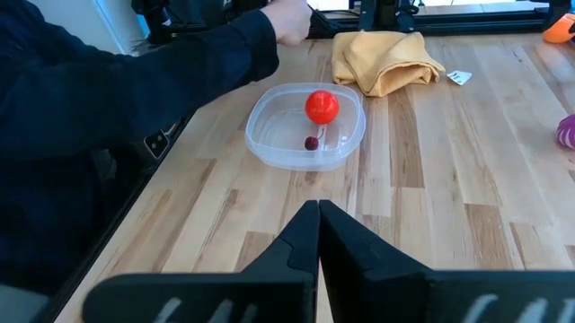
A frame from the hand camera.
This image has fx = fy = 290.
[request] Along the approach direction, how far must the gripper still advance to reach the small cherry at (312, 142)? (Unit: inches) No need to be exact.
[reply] 13in.
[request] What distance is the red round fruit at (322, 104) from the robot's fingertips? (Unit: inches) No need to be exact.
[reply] 14in.
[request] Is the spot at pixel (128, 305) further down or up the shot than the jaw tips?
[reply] Down.
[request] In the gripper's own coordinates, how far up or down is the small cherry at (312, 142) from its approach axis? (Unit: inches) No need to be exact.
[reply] Down: 3in.
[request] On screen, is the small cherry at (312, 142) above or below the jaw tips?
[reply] Above.
